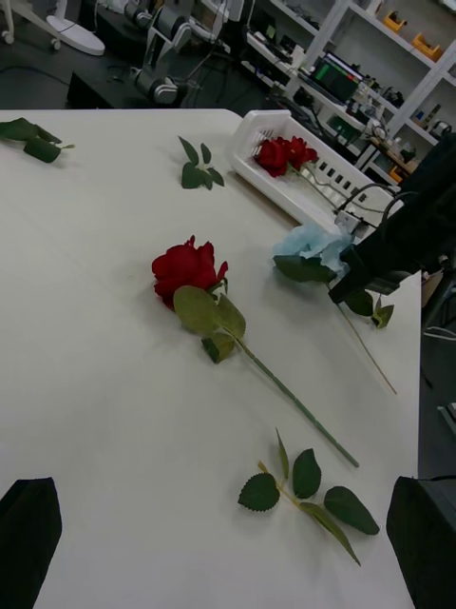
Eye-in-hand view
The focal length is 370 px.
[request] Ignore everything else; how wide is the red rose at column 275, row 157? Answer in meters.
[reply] 0.070 m.
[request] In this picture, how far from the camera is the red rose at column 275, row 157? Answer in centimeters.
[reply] 84.1 cm.
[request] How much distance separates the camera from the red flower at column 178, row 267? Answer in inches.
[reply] 15.7 in.
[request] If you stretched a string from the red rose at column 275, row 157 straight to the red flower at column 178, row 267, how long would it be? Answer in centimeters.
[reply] 55.4 cm.
